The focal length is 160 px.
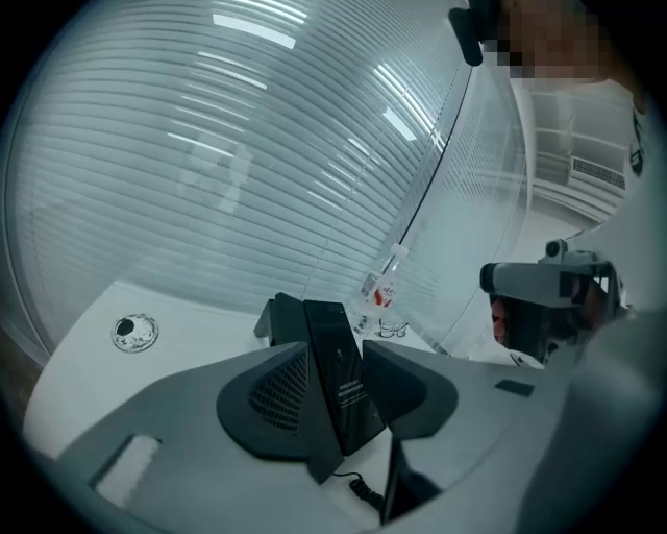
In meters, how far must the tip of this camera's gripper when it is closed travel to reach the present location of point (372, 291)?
0.177

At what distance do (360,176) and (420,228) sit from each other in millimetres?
236

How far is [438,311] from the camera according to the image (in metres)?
0.696

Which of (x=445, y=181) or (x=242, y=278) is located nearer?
(x=242, y=278)

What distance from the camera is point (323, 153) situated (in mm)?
237

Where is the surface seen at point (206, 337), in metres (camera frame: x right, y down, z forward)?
(-0.203, 0.114, 0.200)

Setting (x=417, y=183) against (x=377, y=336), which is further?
(x=377, y=336)

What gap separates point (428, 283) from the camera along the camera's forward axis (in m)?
0.547

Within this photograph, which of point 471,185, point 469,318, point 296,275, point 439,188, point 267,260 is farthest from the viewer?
point 469,318

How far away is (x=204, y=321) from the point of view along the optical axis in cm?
21.7

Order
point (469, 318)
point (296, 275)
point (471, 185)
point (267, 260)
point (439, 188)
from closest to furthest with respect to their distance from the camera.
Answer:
1. point (267, 260)
2. point (296, 275)
3. point (439, 188)
4. point (471, 185)
5. point (469, 318)

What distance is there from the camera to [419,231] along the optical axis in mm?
404

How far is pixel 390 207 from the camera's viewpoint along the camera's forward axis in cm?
34.7

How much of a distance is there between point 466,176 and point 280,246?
62.3cm

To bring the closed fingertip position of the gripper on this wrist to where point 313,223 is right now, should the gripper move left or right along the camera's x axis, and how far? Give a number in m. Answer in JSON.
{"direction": "left", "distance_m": 0.047}

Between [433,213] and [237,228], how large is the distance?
1.587 feet

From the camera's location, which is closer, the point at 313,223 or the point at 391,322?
the point at 313,223

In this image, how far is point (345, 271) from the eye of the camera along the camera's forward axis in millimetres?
374

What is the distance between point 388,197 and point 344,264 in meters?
0.185

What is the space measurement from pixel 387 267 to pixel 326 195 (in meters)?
0.178

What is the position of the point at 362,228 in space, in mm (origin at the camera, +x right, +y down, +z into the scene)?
(63, -84, 341)

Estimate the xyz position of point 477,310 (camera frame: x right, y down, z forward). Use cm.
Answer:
(93.8, 28.5, 79.5)

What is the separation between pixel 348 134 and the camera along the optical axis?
0.236 meters

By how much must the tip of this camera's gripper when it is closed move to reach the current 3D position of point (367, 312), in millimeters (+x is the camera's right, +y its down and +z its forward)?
(55, 33, 177)

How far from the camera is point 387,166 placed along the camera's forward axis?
297mm

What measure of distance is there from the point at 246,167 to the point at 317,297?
11.82 inches

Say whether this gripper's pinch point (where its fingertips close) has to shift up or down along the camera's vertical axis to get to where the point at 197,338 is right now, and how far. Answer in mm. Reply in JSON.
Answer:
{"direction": "down", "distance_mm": 59}
